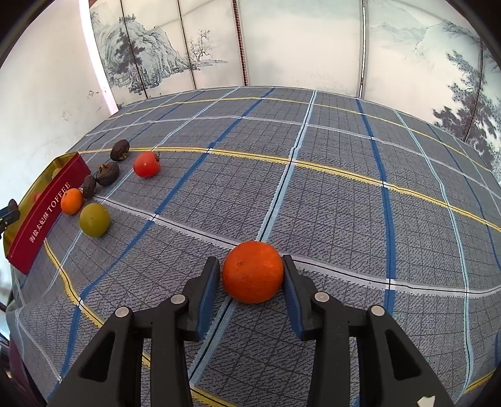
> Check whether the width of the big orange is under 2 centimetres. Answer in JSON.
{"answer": false}
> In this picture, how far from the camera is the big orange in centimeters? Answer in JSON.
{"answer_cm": 9.4}
